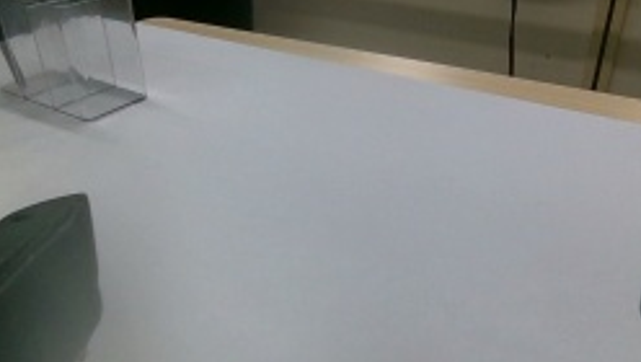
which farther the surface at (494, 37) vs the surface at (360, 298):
the surface at (494, 37)
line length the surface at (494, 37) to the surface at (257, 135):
128.0 centimeters
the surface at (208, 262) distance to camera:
26.9 centimeters
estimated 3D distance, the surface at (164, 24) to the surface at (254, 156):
43.3 centimeters
